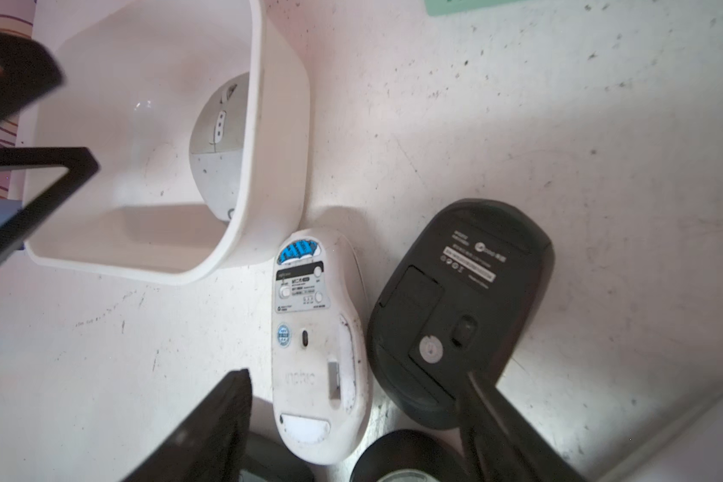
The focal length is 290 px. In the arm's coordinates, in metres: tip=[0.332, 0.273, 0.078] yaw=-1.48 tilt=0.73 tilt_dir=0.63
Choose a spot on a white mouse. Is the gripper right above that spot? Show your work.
White mouse: at (317, 341)
Going straight down, the gripper lands at: (397, 356)
Offset right in the image ≈ -0.038 m
Offset up in the image ≈ 0.003 m
Image right, in the arm's axes = (cos(yaw), sin(yaw)) = (cos(-1.48), sin(-1.48)) = (0.091, -0.996)
Image up, in the arm's axes = (-sin(yaw), cos(yaw)) = (0.996, 0.091)
Move = offset right · image right + offset up · image up = -0.038 · (0.091, -0.996) + 0.003 · (0.996, 0.091) = (0.000, 0.038) m
Target = tip + move = (0.332, 0.273) + (0.000, 0.038) = (0.332, 0.311) m
Length of the move = √(0.000² + 0.038²) = 0.038 m
Lined up (within 0.02 m)? 0.038 ≥ 0.02, so no
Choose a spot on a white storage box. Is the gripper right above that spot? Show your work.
White storage box: at (149, 62)
Going straight down, the gripper lands at: (397, 356)
Offset right in the image ≈ -0.229 m
Offset up in the image ≈ 0.207 m
Image right, in the arm's axes = (cos(yaw), sin(yaw)) = (cos(-1.48), sin(-1.48)) = (0.091, -0.996)
Image up, in the arm's axes = (-sin(yaw), cos(yaw)) = (0.996, 0.091)
Move = offset right · image right + offset up · image up = -0.229 · (0.091, -0.996) + 0.207 · (0.996, 0.091) = (0.185, 0.247) m
Target = tip + move = (0.332, 0.273) + (0.185, 0.247) = (0.517, 0.520) m
Length of the move = √(0.185² + 0.247²) = 0.309 m
Lined up (within 0.02 m)? 0.309 ≥ 0.02, so no
